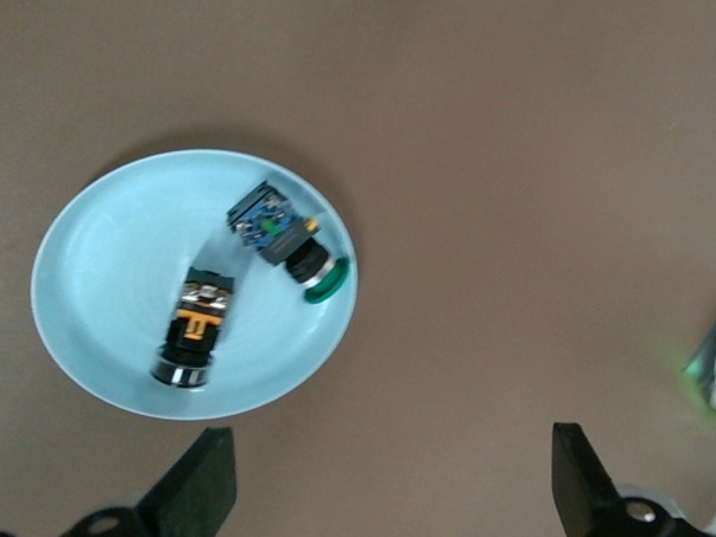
do i go right to grab the switch at (194, 328)?
Options: Yes | No
No
If you want to line up with the plate at (108, 260), is it a left or a right move?
Options: right | left
left
to reach the teal block at (286, 239) do the jaws go right?
Options: Yes | No
No
How much higher or lower than the tool line is the teal block at (286, 239), as seen by the wrist camera?
Options: 43 millimeters down | 43 millimeters up
43 millimeters up
Vertically, in the gripper's view, how far is the plate at (108, 260) from the jaws' center line?
Options: 32 millimeters down | 32 millimeters up
32 millimeters up
How far must the jaws travel forward to reach the level of the plate at (108, 260)?
Options: 159 millimeters | 518 millimeters | 287 millimeters
159 millimeters
How far does the TCP still need to travel forward to reach the level of the switch at (194, 328)?
Options: 269 millimeters | 163 millimeters | 99 millimeters
163 millimeters
